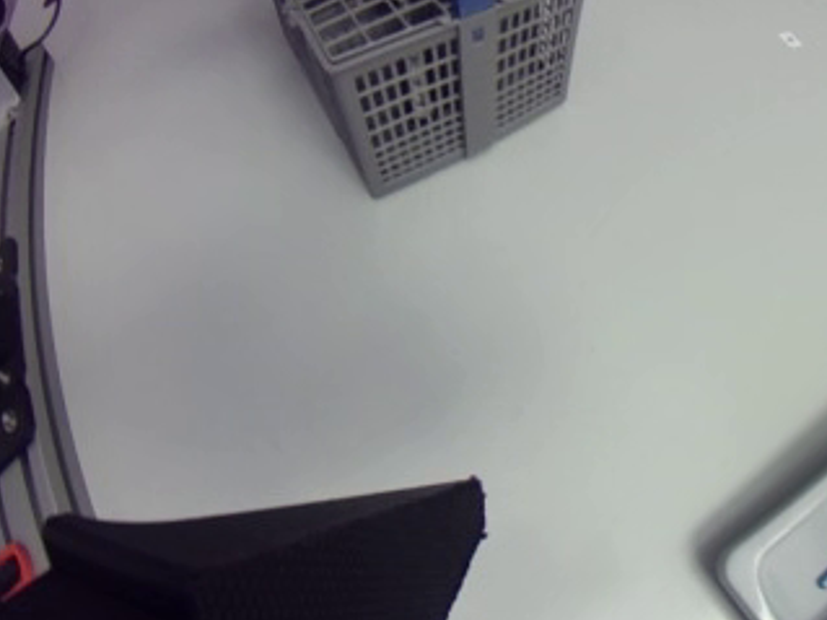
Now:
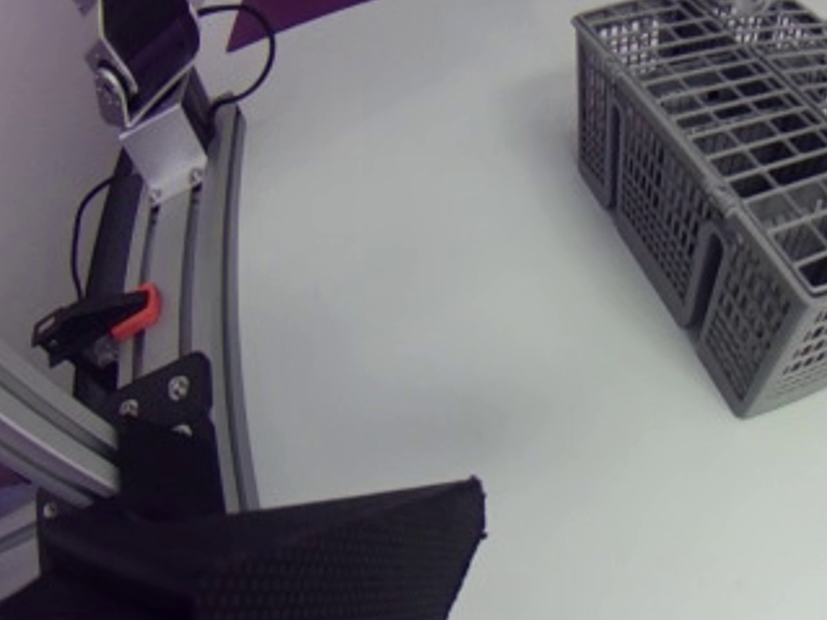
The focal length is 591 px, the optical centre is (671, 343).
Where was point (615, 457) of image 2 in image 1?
[276, 246]
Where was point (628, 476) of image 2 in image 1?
[285, 258]
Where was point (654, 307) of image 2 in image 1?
[321, 125]
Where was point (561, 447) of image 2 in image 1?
[240, 246]
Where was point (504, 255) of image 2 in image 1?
[218, 112]
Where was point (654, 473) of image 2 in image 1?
[304, 253]
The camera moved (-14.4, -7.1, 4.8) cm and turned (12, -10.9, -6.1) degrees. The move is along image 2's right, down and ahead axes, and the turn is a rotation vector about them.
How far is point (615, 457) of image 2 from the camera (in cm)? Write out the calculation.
In image 1: (276, 246)
Lens distortion: too large to triangulate
Depth ≈ 29.2 cm
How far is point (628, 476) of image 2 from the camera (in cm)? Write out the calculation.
In image 1: (285, 258)
Lens distortion: too large to triangulate
Depth ≈ 28.8 cm
